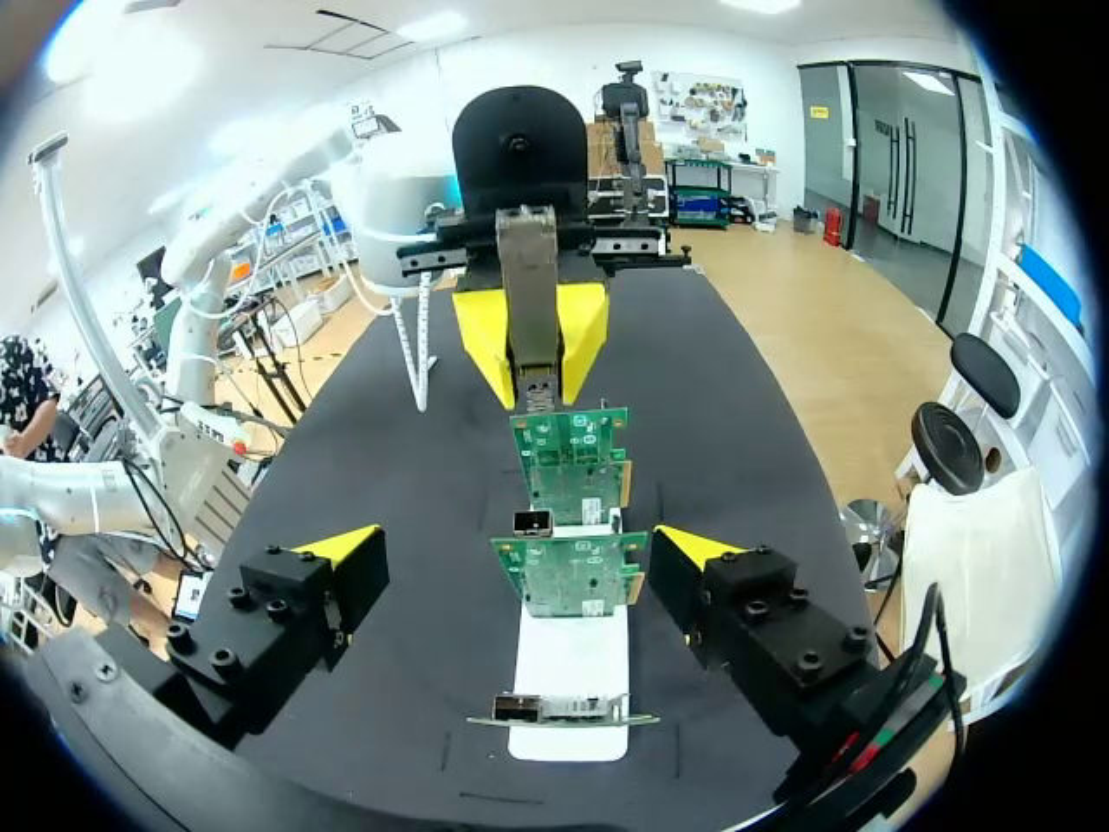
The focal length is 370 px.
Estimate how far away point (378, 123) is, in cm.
258.7
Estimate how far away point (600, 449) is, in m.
0.21
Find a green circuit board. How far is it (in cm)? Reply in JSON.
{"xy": [576, 475], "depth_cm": 22.8}
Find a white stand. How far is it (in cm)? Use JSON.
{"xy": [567, 657], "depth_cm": 20.9}
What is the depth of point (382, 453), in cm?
40.7
